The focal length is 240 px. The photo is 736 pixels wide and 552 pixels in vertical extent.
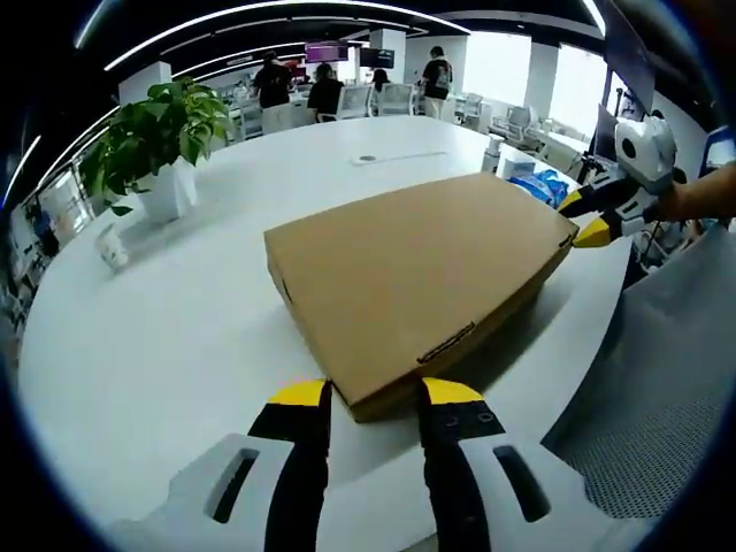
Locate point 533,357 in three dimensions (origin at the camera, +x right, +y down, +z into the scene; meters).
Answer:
(0.162, 0.087, 0.203)

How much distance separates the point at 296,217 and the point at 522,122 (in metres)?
4.484

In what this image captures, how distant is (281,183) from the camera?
1.511 feet

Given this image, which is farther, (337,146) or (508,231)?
(337,146)

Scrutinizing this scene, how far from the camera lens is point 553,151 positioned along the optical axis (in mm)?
1776

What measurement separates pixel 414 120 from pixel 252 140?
2.461 ft

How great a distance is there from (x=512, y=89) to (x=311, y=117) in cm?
401.9

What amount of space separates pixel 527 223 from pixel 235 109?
3.556 m

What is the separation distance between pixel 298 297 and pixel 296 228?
67 millimetres

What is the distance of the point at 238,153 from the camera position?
674 mm

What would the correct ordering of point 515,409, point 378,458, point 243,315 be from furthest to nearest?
point 243,315, point 515,409, point 378,458

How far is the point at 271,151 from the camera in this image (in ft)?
2.111

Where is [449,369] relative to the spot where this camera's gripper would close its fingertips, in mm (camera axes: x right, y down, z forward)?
(68, 36, 77)

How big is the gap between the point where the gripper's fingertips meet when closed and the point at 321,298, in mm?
47

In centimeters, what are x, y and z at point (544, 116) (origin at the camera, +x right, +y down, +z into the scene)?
(320.9, -299.4, 307.1)

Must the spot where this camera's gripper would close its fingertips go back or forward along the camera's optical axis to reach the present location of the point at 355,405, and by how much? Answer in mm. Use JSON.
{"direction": "back", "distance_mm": 28}

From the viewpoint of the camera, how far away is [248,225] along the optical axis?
353 millimetres

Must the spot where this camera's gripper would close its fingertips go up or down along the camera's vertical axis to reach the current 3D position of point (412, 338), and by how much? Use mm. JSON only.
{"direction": "up", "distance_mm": 19}

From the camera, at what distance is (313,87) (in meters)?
2.028

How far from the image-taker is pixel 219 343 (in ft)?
0.683

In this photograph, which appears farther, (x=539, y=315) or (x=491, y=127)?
(x=491, y=127)

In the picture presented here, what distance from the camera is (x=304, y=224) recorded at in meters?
0.181

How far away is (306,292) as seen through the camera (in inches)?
5.37

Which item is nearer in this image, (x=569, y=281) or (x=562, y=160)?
(x=569, y=281)

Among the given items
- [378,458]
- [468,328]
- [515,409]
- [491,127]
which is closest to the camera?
[468,328]

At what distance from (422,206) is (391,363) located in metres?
0.140

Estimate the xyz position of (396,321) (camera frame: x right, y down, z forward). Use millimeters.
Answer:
(10, 24, 123)
